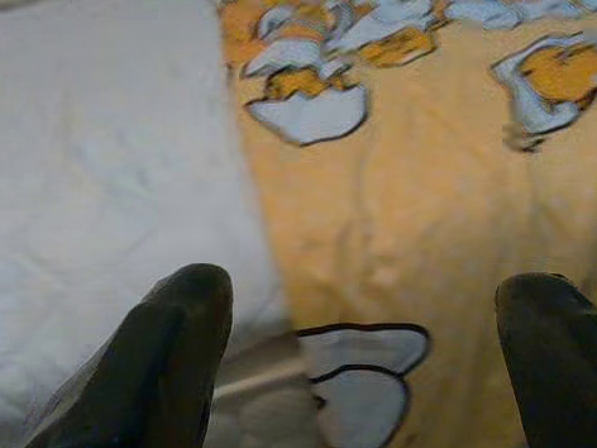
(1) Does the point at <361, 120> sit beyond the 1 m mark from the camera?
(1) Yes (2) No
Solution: (2)
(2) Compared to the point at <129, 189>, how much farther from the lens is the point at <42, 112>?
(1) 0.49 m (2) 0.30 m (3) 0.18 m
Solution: (3)
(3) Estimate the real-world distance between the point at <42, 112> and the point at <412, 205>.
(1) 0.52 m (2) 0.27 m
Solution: (1)
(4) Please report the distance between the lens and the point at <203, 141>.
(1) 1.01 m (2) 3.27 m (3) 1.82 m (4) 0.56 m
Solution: (4)
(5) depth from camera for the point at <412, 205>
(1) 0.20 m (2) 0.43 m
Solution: (2)
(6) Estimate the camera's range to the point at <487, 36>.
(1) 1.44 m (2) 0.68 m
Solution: (2)
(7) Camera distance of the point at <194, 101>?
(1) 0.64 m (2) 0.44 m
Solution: (1)
